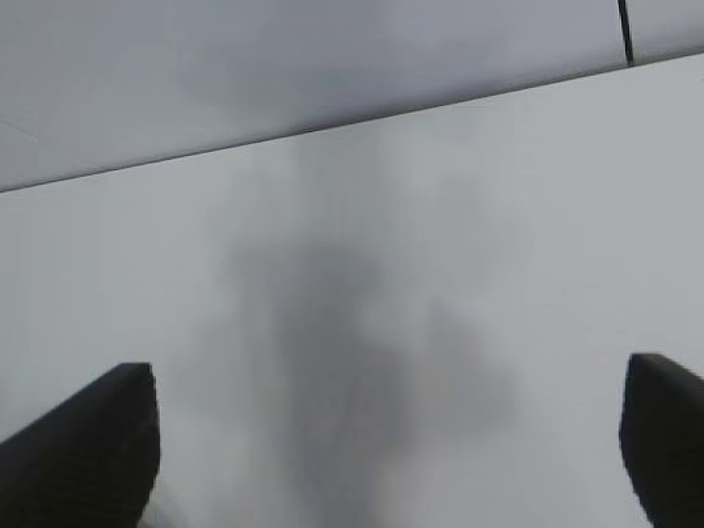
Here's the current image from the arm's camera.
### Say which is nearer to the lens: the point at <169, 448> or the point at <63, 311>. Answer in a sentence.
Of the point at <63, 311> and the point at <169, 448>, the one nearer the lens is the point at <169, 448>.

### I need the actual distance from the point at <312, 257> to the point at <336, 368>, not the on-screen one. Answer in a sentence.
In the real scene, the point at <312, 257> and the point at <336, 368> are separated by 80 mm, point to point.

### Which object lies further away from the lens, the point at <312, 257> or the point at <696, 307>? Answer in a sentence.
Between the point at <312, 257> and the point at <696, 307>, the object deeper in the scene is the point at <312, 257>.

### If you stretched a string from the point at <133, 228> straight to the point at <696, 307>, how long would it be? Answer in a sentence.
The point at <696, 307> lies at a distance from the point at <133, 228> of about 393 mm.

### I'd like the distance from the camera to the point at <3, 520>. Answer in a sentence.
From the look of it, the point at <3, 520> is 78 mm from the camera.

### I want to know how far the point at <336, 368> is from the camera. Answer in a sentence.
The camera is separated from the point at <336, 368> by 414 mm.

### Please tell me the depth of the point at <133, 228> as seen from the camera. Tell me briefly.
The camera depth at the point at <133, 228> is 514 mm.

